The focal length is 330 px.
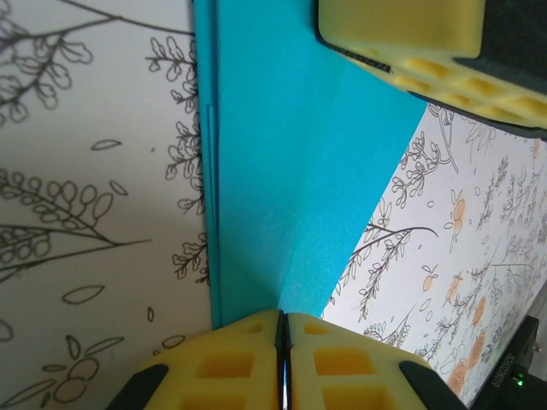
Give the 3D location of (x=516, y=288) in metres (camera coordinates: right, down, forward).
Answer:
(0.220, 0.076, 0.302)

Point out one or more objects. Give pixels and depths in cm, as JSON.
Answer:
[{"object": "paper", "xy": [291, 171], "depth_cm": 8.8}]

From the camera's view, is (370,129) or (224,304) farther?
(370,129)

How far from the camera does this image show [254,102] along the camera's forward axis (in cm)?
7.6

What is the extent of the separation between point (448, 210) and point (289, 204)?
11.0 cm

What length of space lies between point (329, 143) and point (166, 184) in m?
0.05

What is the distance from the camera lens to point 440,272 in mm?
172

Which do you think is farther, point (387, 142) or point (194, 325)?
point (387, 142)

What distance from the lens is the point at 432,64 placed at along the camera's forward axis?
7.0 cm

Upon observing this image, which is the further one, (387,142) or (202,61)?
(387,142)

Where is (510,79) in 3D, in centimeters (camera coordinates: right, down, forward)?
(4.2, -2.3, 5.9)

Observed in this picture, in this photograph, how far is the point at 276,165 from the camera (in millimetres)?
84

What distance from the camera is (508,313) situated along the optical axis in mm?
301

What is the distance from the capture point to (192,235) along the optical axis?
7.3 centimetres

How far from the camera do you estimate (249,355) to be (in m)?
0.07

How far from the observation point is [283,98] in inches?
3.19

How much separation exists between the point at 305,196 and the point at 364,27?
43 millimetres
